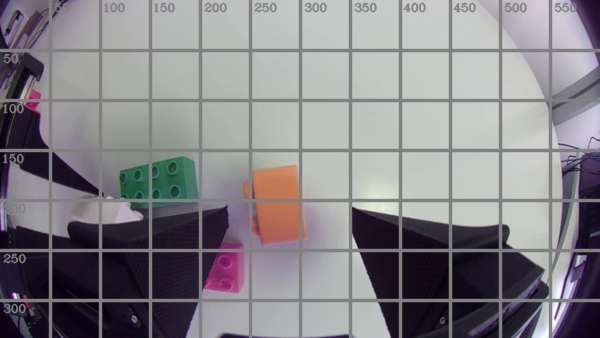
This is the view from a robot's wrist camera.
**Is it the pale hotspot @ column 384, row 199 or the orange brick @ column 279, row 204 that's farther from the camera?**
the pale hotspot

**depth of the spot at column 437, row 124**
It's about 6.4 inches away.

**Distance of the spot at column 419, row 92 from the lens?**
I'd estimate 6.6 inches.

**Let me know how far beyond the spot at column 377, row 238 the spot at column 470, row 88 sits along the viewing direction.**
Estimated 3.6 inches.

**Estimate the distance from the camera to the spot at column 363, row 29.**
Somewhere near 7.1 inches.

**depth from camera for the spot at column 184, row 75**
That's 6.5 inches.

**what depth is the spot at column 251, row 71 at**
Roughly 6.5 inches.

